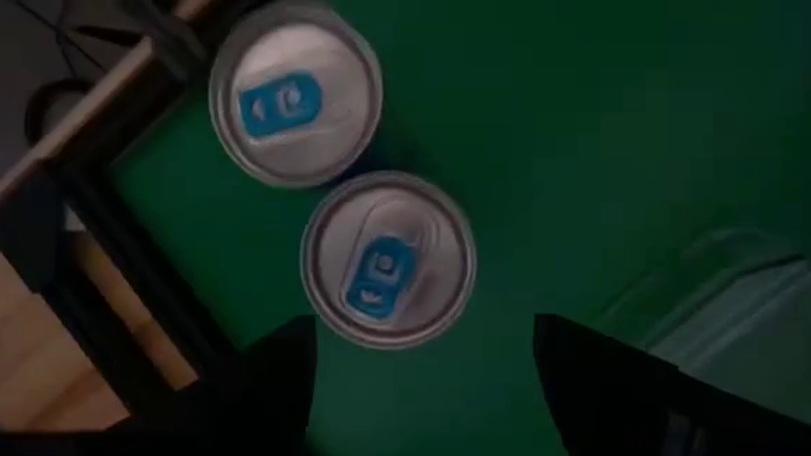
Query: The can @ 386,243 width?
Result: 5.2 cm
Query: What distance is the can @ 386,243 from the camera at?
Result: 13.1 cm
